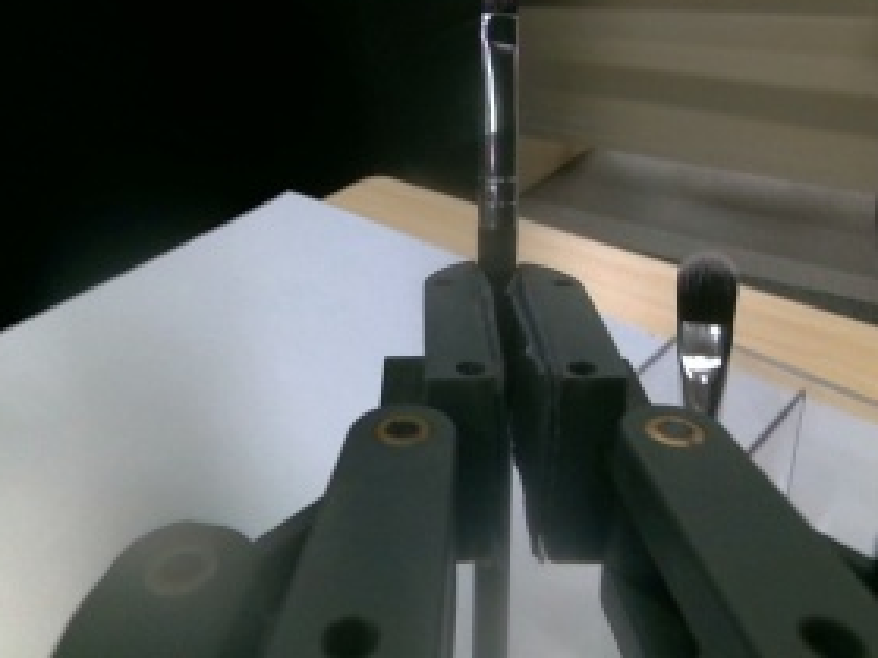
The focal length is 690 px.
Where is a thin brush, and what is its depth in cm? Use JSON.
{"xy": [709, 275], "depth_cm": 23.1}
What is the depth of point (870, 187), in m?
1.295
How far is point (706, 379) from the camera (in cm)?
23.0
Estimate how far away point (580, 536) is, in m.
0.079
